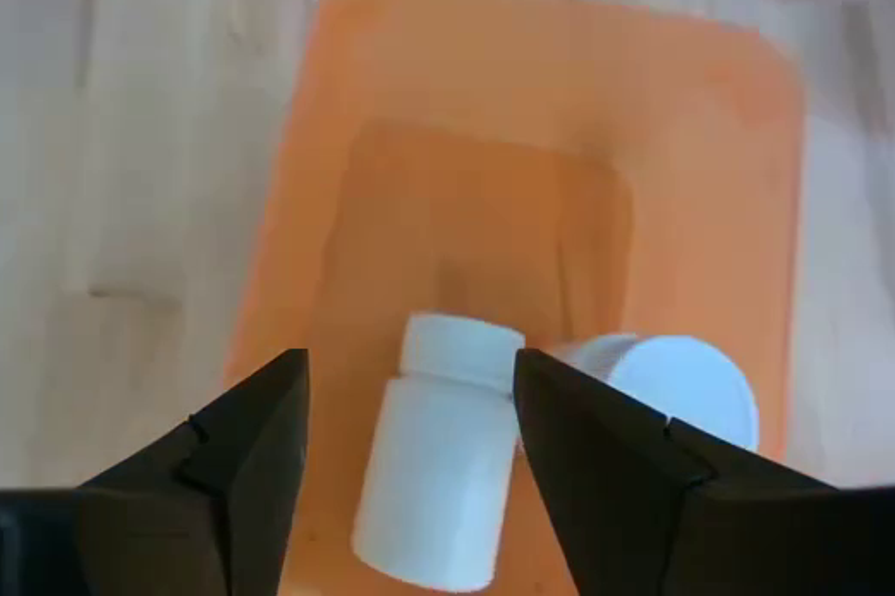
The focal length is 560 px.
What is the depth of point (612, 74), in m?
0.217
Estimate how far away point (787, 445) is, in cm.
19.2
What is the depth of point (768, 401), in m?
0.194
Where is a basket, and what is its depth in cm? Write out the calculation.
Position in the image: (392, 201)
Edges: (249, 279), (790, 307)
Apparent size = √((790 − 249)² + (307 − 279)²) = 542 px
Physical size ≈ 19.5 cm
Depth = focal length × physical size / apparent size = 560 × 19.5 / 542 = 20.1 cm
